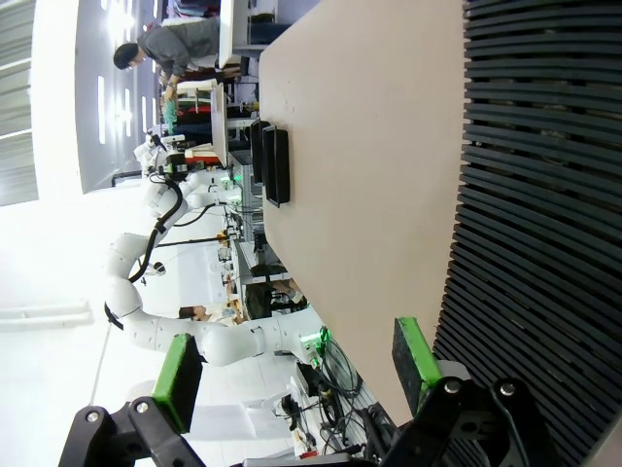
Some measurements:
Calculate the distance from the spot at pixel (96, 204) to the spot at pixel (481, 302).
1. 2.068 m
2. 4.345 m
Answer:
2
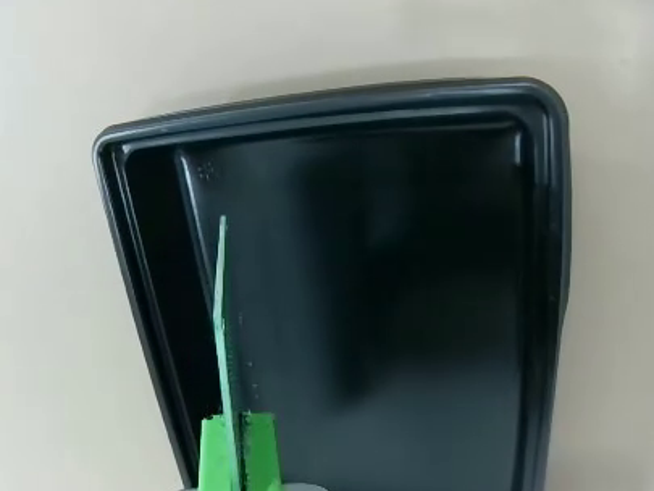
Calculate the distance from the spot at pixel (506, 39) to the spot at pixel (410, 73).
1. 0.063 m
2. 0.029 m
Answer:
2
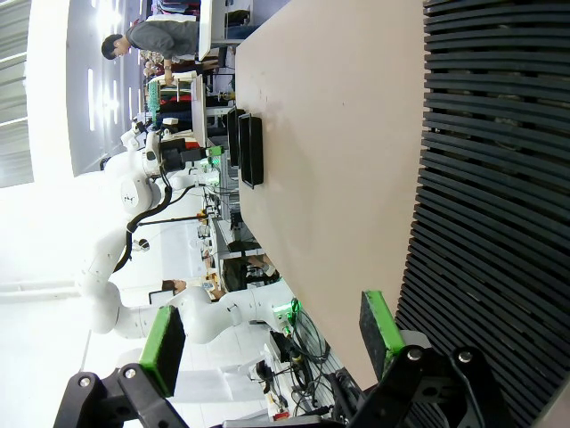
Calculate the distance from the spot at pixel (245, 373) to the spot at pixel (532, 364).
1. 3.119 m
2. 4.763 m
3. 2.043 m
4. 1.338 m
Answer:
4
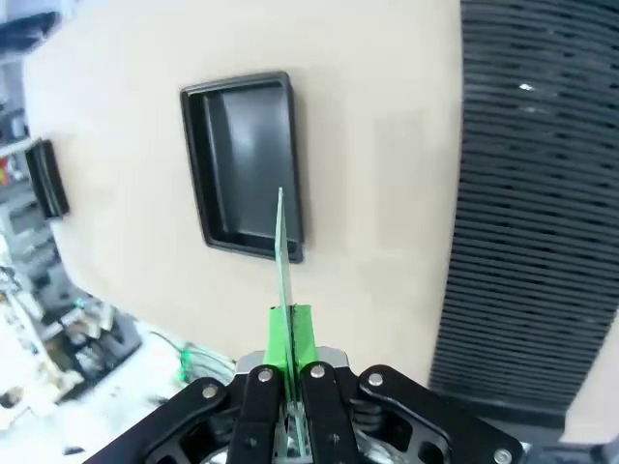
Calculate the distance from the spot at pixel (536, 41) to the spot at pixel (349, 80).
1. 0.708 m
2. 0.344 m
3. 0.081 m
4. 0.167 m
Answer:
4
